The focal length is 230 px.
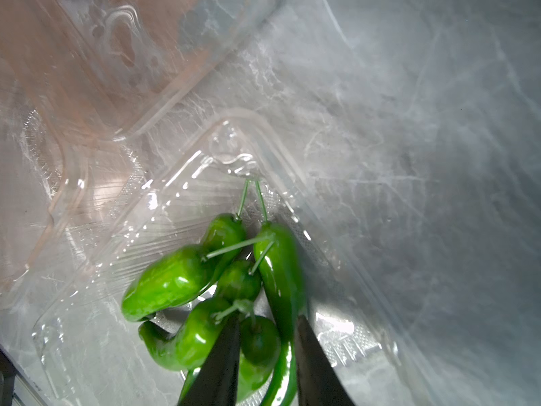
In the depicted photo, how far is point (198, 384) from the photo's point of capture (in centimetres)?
6.3

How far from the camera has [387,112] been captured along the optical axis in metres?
0.108

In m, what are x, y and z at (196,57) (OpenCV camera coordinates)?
(-0.048, -0.087, 0.143)

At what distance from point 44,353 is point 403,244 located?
34.2 cm

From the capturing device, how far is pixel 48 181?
21.1 centimetres

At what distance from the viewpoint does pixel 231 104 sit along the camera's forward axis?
0.449 feet

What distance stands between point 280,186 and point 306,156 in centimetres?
2.1

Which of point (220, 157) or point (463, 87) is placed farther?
point (220, 157)

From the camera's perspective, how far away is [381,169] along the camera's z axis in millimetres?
111

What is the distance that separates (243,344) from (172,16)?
0.620 feet

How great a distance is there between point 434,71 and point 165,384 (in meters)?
0.247

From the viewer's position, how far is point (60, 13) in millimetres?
189

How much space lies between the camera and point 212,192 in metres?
0.146

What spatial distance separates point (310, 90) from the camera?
0.120 metres

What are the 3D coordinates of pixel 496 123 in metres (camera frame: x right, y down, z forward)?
(0.093, -0.031, 0.095)

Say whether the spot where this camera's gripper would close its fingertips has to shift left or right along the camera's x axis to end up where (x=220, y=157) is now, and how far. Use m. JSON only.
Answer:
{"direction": "left", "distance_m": 0.030}

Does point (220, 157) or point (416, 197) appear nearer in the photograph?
point (416, 197)

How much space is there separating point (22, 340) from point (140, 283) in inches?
9.66

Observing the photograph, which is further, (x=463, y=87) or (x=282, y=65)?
(x=282, y=65)

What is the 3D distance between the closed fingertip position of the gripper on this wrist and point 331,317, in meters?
0.045

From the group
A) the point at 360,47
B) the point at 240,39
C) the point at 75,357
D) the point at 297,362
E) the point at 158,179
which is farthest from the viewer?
the point at 75,357

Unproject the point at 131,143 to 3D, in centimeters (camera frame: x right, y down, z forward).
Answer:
(-10.5, -4.2, 16.9)

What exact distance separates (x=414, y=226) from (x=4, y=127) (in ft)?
1.247

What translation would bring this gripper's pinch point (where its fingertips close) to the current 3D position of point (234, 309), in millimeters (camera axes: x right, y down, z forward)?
(-17, 0, 17)

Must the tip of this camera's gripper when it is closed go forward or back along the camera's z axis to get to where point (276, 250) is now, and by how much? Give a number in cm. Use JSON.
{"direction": "forward", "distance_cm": 2.1}

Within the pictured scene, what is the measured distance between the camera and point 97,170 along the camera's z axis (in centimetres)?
18.5

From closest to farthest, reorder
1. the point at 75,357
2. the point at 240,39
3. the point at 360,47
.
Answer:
the point at 360,47, the point at 240,39, the point at 75,357
